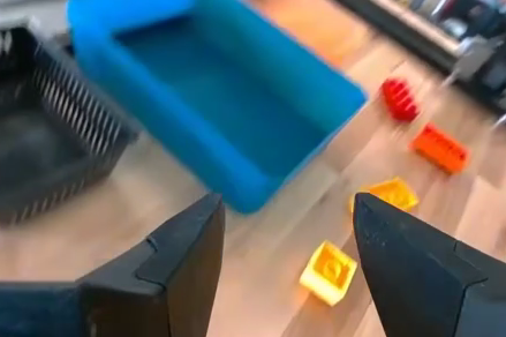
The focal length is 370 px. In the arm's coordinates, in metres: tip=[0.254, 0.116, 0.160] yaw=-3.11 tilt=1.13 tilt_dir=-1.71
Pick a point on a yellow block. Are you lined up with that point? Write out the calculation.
Yellow block: at (329, 274)
Spot straight below the gripper: below the picture
Error right in the picture ≈ 0.101 m
Error up in the picture ≈ 0.065 m
Picture right, in the arm's axes = (cos(yaw), sin(yaw)) = (cos(-3.11), sin(-3.11)) = (-1.000, -0.032)
Picture up, in the arm's axes = (-sin(yaw), cos(yaw)) = (0.032, -1.000)
Move = error right × picture right + error up × picture up = 0.101 × (-1.000, -0.032) + 0.065 × (0.032, -1.000) = (-0.099, -0.068) m
New position = tip + move = (0.254, 0.116) + (-0.099, -0.068) = (0.155, 0.048) m
Distance to move = √((-0.099)² + (-0.068)²) = 0.120 m
Lined up (within 0.02 m)? 0.120 ≥ 0.02, so no
